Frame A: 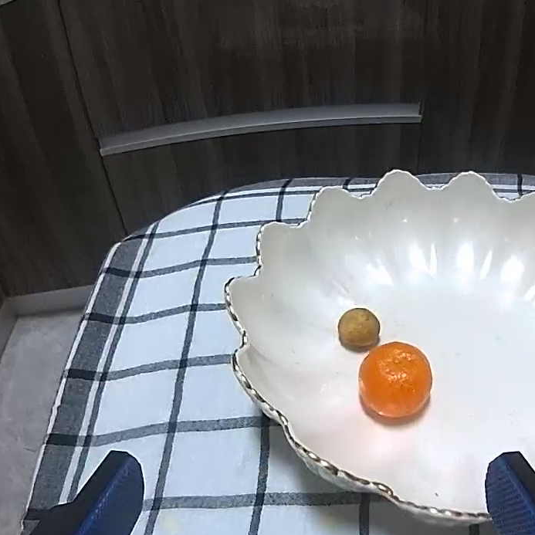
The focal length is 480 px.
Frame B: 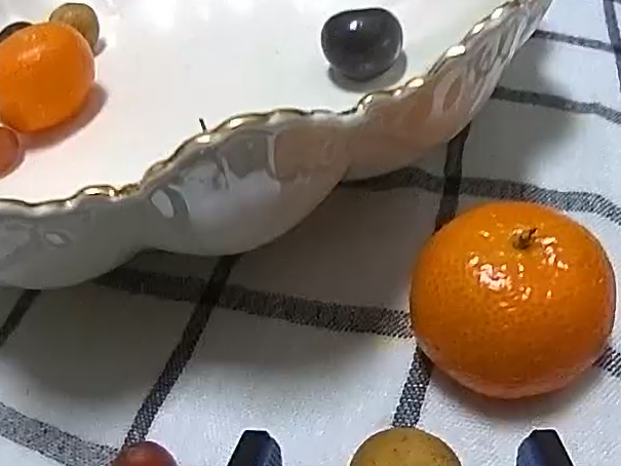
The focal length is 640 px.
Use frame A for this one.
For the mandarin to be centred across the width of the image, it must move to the left.
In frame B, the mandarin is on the right.
